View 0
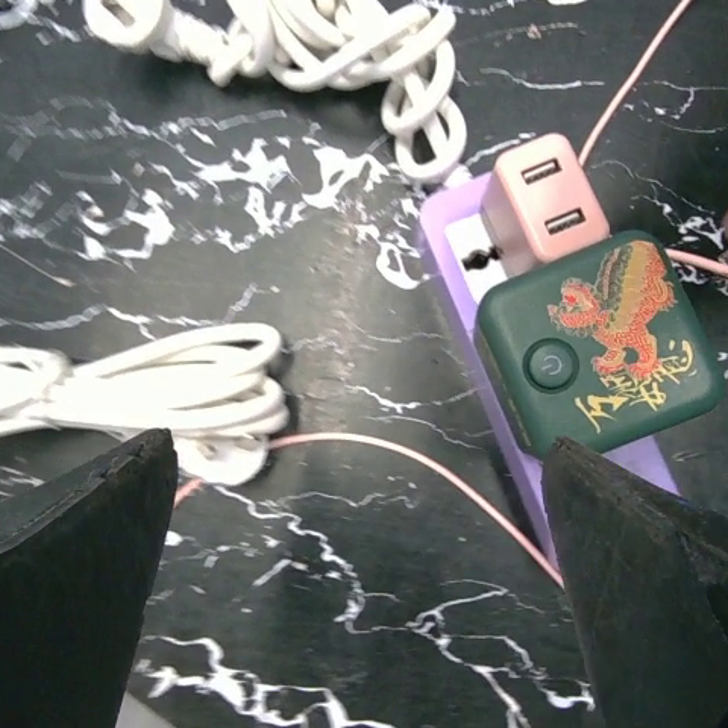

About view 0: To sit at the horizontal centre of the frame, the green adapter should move left.
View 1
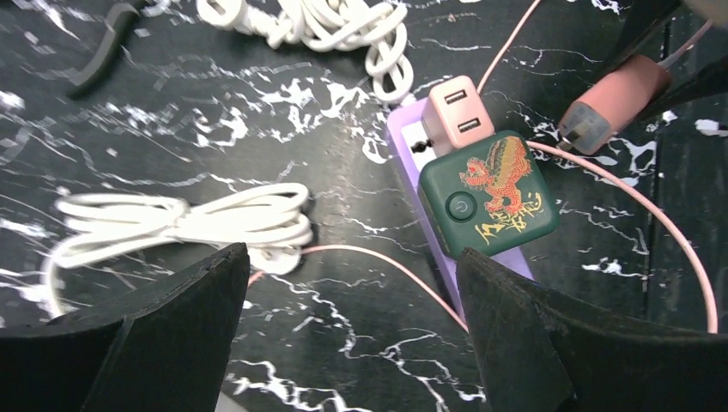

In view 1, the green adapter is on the right.
